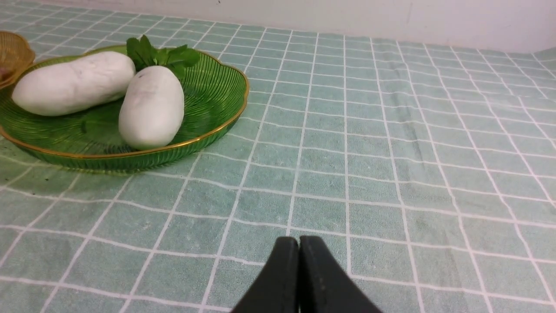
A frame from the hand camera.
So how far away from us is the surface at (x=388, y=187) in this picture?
37.1 centimeters
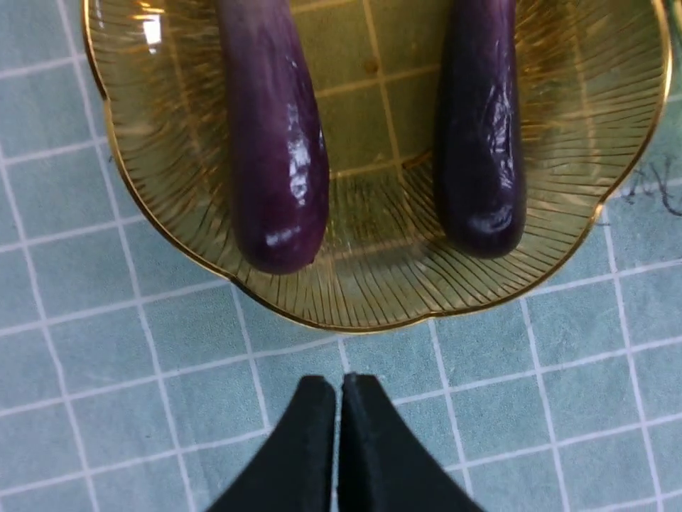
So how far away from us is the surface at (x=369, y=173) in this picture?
31.6 centimeters
